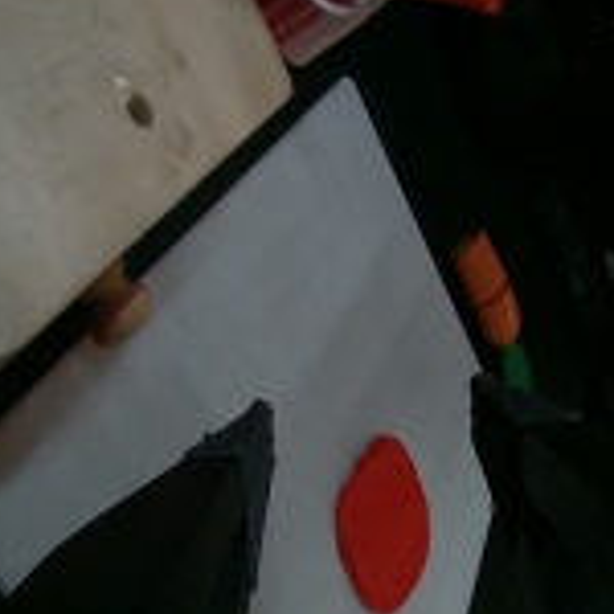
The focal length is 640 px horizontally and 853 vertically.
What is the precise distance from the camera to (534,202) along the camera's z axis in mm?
612

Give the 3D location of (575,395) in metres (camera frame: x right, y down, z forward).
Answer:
(0.251, 0.062, 0.580)

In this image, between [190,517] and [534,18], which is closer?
[190,517]

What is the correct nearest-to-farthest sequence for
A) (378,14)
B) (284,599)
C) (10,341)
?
(10,341), (284,599), (378,14)

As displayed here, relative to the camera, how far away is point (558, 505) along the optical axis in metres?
0.10

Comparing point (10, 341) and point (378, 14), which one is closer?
point (10, 341)

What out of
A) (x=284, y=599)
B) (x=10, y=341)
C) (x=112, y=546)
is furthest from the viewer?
(x=284, y=599)

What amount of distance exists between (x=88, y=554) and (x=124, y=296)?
136mm

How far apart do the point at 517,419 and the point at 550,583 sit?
0.02m

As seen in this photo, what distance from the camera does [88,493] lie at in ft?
0.79

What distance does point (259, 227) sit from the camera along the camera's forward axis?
0.34 meters

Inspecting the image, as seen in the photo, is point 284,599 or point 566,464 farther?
point 284,599

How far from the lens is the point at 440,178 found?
500 millimetres

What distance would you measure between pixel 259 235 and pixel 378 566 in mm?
144

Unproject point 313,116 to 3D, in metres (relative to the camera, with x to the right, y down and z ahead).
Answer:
(0.004, -0.088, 0.396)

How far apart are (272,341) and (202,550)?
233 mm

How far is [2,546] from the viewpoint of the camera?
0.708 ft

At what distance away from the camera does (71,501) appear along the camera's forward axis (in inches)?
9.26

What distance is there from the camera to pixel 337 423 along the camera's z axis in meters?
0.34

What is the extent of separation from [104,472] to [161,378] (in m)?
0.04

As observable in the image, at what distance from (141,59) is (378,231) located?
246 millimetres

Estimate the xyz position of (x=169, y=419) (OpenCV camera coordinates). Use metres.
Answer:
(-0.057, 0.035, 0.272)

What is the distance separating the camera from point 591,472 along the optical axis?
0.303 feet
